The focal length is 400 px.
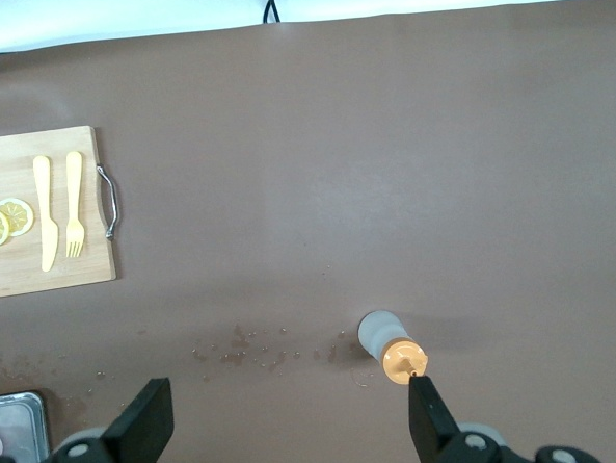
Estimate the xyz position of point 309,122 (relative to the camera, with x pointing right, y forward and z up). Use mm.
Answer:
(2, 643, 174)

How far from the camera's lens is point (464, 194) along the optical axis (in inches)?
25.37

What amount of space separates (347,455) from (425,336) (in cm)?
22.7

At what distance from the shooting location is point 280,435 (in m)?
0.63

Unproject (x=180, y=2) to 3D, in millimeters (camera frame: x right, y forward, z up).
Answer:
(-202, 640, 362)

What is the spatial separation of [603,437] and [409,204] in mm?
501

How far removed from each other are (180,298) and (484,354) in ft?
1.63

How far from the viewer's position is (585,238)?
0.65 metres

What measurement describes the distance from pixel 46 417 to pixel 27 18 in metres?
0.62

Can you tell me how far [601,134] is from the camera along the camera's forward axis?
2.129 feet

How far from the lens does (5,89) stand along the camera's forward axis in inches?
25.09

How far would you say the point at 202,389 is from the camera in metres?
0.63

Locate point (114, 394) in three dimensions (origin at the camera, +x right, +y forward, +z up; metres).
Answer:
(-0.303, 0.632, -0.256)

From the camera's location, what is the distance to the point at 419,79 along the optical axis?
64.6cm

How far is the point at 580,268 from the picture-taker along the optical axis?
645mm

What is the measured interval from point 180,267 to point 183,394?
200mm

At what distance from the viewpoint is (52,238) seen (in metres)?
0.61

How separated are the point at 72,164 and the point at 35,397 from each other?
1.163 feet
